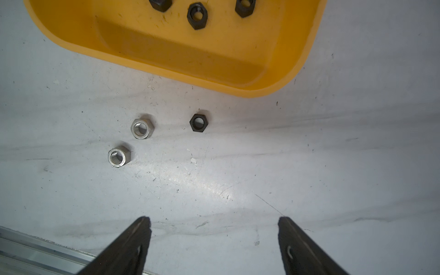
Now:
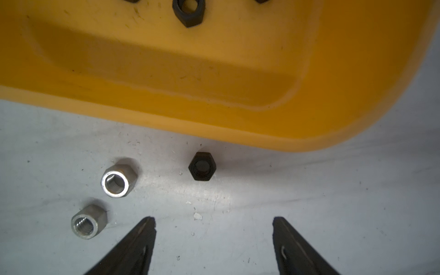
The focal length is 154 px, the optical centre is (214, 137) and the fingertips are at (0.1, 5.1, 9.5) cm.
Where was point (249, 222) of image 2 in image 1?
[229, 168]
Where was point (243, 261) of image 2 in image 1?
[223, 198]
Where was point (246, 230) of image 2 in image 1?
[227, 174]
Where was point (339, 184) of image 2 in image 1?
[293, 145]
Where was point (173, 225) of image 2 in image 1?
[175, 165]
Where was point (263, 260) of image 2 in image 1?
[237, 198]
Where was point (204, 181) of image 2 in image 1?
[199, 132]
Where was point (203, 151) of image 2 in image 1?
[200, 114]
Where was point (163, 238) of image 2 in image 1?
[168, 175]
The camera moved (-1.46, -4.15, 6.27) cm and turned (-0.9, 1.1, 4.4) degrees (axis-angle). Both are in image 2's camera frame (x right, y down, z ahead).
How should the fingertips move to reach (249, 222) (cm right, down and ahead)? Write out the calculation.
Same point in image 1: (229, 168)
Lens distortion: small
Without the rotation = (229, 168) rotated by (0.9, -1.1, -4.4) degrees = (228, 164)
Shift in y = 164 - 222 = -58 px
Pixels from centre = 164 - 137 = 27 px
Depth = (focal length * move down - pixels from centre * move ahead) / shift = (154 * (-4.15) - 27 * 6.27) / (-58) = (-639.1 - 169.29) / (-58) = -808.39 / (-58) = 13.9 cm
Right of the camera: about 3.2 cm
Down from the camera: about 7.1 cm
Offset = (right, down, depth) - fingertips = (3.2, 7.1, 13.9) - (0.1, 5.1, 9.5) = (3.1, 2.0, 4.4) cm
Would closing now pinch that exact spot? no
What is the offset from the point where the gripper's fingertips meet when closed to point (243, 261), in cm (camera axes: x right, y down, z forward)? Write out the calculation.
Same point in image 1: (223, 198)
Lens distortion: small
Without the rotation = (223, 198) rotated by (0.9, -1.1, -4.4) degrees = (225, 194)
Shift in y = 194 - 261 = -67 px
Pixels from centre = 194 - 137 = 57 px
Depth = (focal length * move down - pixels from centre * move ahead) / shift = (154 * (-4.15) - 57 * 6.27) / (-67) = (-639.1 - 357.39) / (-67) = -996.49 / (-67) = 14.9 cm
Right of the camera: about 2.8 cm
Down from the camera: about 11.2 cm
Offset = (right, down, depth) - fingertips = (2.8, 11.2, 14.9) - (0.1, 5.1, 9.5) = (2.7, 6.1, 5.4) cm
Would closing now pinch that exact spot? no
